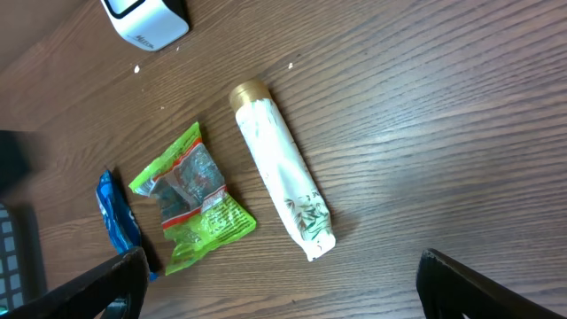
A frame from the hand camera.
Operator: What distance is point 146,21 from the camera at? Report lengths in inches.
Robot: 14.7
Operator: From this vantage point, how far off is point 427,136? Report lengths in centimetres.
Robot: 28.2
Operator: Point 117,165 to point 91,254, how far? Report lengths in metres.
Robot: 0.185
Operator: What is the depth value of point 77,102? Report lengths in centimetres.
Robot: 53.3
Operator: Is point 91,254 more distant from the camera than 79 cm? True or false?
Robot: False
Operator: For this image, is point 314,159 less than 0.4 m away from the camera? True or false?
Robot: True
